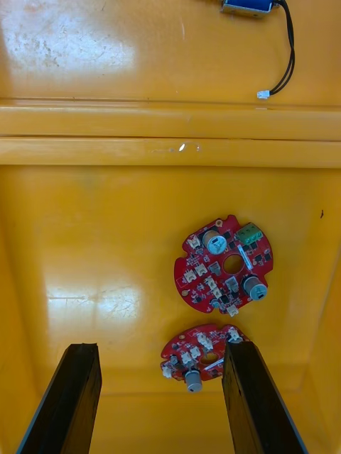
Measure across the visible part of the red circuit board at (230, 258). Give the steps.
Actual span ≈ 8.9 cm
Opposite edges: (184, 299), (262, 232)
Apparent span = √((262 - 184)² + (299 - 232)²) = 103 px
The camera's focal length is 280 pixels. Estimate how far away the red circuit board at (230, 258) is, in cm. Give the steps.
Distance from the camera = focal length × actual span / apparent span = 280 × 8.9 / 103 = 24.2 cm
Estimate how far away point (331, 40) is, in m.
0.193
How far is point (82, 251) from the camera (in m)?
0.246
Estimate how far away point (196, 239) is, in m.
0.229
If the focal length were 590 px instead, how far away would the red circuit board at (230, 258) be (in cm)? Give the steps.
Distance from the camera = focal length × actual span / apparent span = 590 × 8.9 / 103 = 51.0 cm
